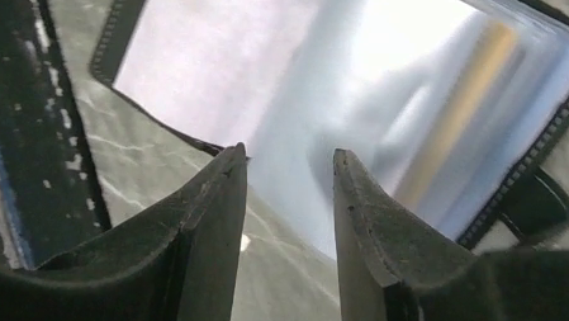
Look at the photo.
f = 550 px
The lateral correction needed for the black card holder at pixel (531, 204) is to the right.
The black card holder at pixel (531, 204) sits 16.8 centimetres from the camera.
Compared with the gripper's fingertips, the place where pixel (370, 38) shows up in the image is higher.
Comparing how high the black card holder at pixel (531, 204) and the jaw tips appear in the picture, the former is lower.
